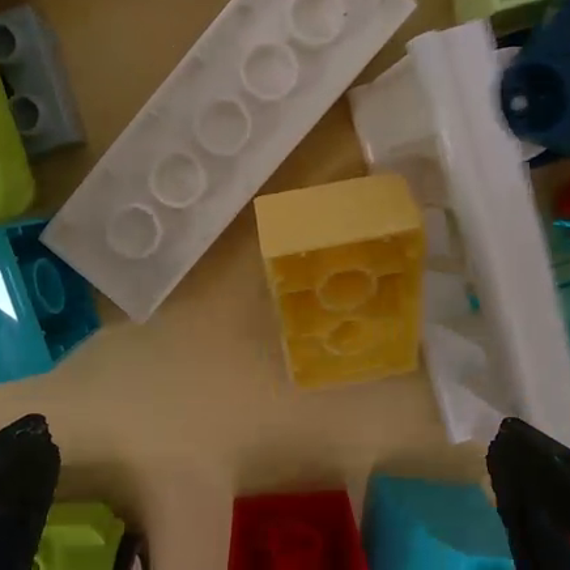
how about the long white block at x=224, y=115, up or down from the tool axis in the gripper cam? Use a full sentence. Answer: For the fingers to point right at the long white block at x=224, y=115, the wrist-cam view says move up.
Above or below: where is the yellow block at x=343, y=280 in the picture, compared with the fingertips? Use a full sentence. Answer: In the picture, the yellow block at x=343, y=280 is above the fingertips.
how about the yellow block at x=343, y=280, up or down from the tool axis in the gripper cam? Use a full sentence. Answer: For the fingers to point right at the yellow block at x=343, y=280, the wrist-cam view says move up.
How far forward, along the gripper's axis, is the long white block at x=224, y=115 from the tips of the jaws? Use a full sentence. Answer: Along where the gripper points, the separation between its tips and the long white block at x=224, y=115 is 5.0 centimetres.
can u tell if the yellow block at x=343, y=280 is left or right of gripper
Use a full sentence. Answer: Relative to the end effector, the yellow block at x=343, y=280 falls on the right.
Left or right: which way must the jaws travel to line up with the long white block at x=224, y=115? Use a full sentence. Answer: The lateral correction needed for the long white block at x=224, y=115 is to the left.
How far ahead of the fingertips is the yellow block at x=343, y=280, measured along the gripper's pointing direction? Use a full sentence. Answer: Depth-wise, along the approach, the yellow block at x=343, y=280 lies in front of the fingers by 2.5 centimetres.
